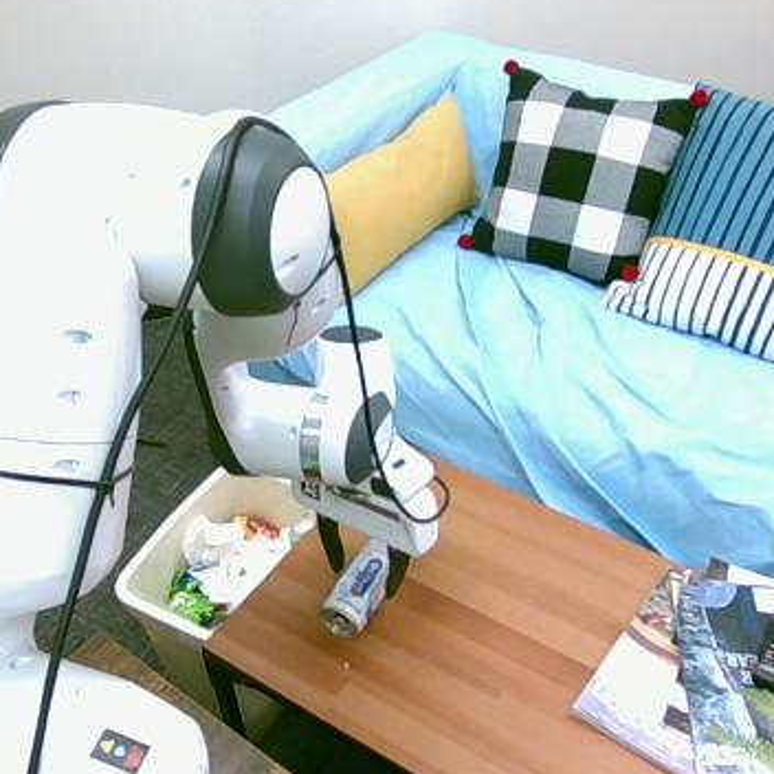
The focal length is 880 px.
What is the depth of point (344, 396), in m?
0.861
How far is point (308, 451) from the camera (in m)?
0.859
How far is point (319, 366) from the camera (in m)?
0.920
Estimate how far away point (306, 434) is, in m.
0.854
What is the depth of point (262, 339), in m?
0.685
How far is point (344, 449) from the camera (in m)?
0.848
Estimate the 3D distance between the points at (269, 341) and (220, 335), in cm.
5.2
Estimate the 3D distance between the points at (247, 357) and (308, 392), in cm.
15.6
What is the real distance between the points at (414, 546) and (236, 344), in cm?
37.4
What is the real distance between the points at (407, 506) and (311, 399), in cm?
17.8
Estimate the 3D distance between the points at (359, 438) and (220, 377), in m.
0.148
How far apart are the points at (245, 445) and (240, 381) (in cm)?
8.4
